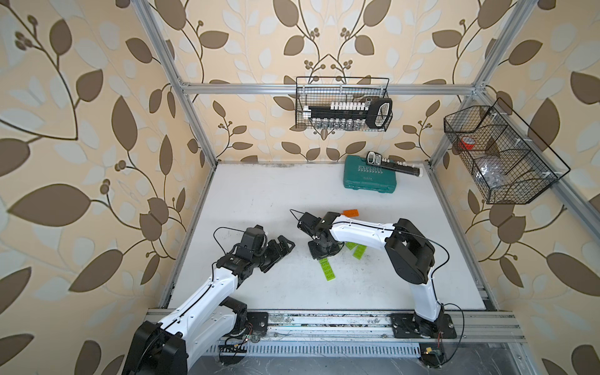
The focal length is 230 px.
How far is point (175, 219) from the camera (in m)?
0.94
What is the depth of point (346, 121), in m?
0.89
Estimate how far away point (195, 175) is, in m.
1.07
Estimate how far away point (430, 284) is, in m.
0.56
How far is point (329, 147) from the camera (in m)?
1.19
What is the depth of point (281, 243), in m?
0.76
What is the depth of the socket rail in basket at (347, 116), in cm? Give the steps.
Endpoints: (347, 102), (347, 129)
Physical size ≈ 10.4 cm
Size in the image = 129 − 102 = 27 px
Depth = focal length × physical size ÷ size in the image = 230 × 10.4 ÷ 27 = 88.6 cm
